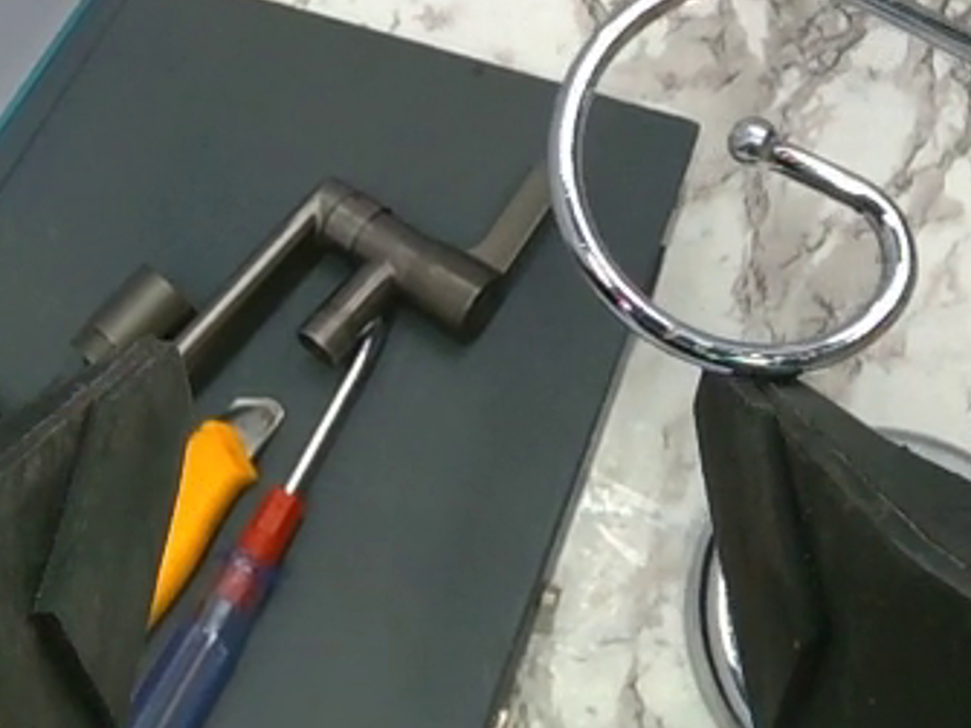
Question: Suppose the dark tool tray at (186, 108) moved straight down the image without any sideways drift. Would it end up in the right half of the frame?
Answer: No

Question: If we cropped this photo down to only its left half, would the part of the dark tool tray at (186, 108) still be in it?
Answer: Yes

